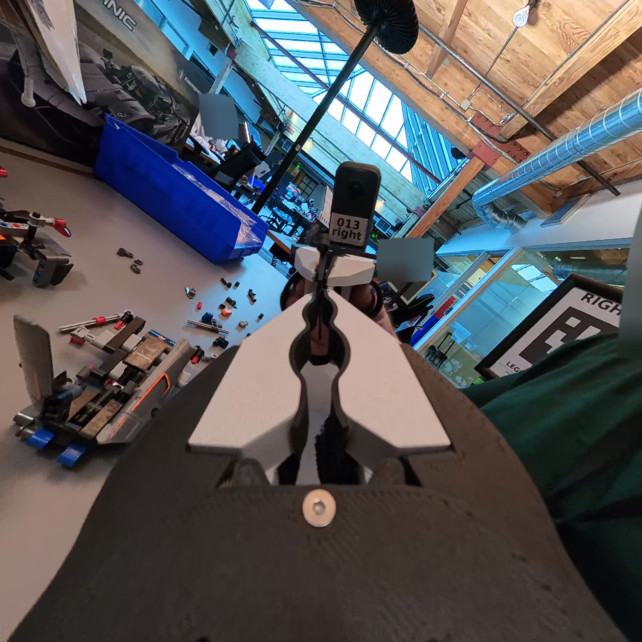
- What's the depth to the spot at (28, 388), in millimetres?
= 135
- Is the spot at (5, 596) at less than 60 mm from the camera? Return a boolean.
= false
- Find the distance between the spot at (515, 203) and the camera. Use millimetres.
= 4565
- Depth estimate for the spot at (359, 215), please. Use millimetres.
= 278
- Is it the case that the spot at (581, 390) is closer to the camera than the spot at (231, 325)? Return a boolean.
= true
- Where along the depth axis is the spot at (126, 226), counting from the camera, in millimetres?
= 417
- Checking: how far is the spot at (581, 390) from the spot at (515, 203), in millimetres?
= 5652
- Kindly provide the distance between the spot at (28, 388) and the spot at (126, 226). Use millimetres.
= 368
